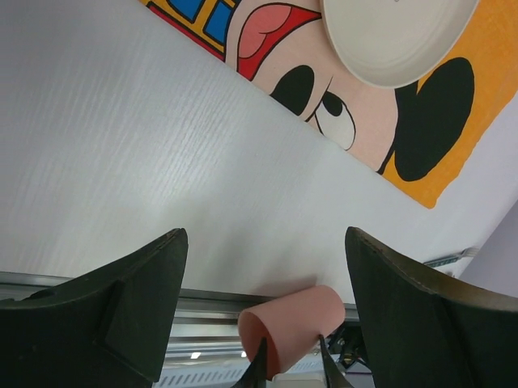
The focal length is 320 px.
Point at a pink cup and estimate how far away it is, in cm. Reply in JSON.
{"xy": [292, 321], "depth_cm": 37.5}
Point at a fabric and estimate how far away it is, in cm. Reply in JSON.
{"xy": [416, 132], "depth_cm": 41.1}
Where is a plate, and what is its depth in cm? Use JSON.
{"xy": [389, 42], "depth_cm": 31.6}
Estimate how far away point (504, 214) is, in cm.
71.2
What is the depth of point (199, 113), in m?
0.262
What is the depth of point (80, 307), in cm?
6.5
